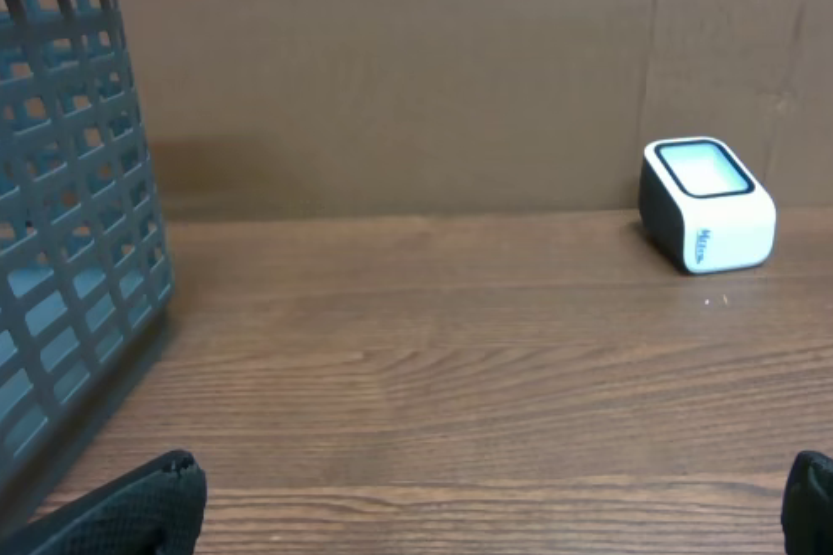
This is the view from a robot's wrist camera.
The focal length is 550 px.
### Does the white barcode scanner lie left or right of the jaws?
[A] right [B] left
A

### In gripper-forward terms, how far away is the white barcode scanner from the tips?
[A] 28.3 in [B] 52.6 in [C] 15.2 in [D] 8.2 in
C

